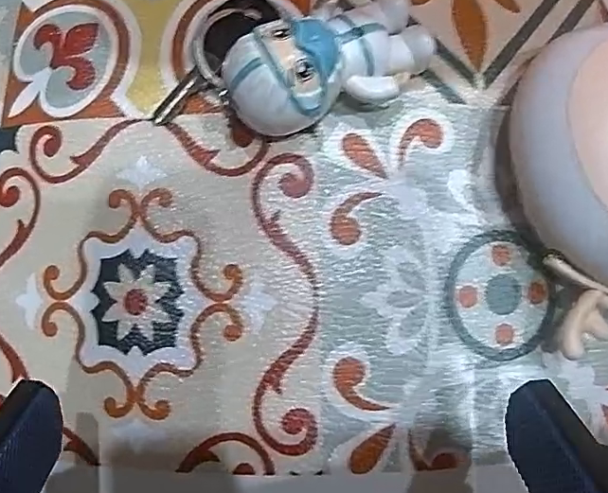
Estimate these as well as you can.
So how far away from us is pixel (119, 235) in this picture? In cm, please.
14.5

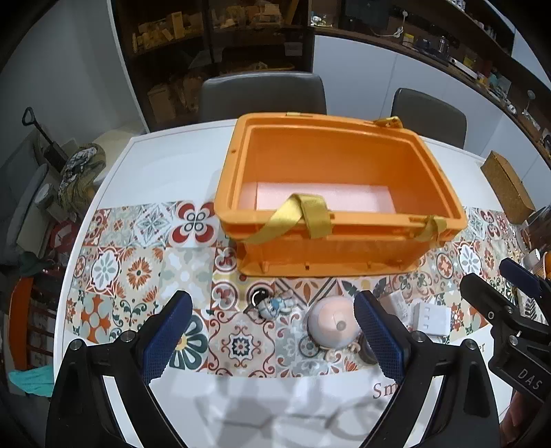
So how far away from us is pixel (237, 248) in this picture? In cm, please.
30.7

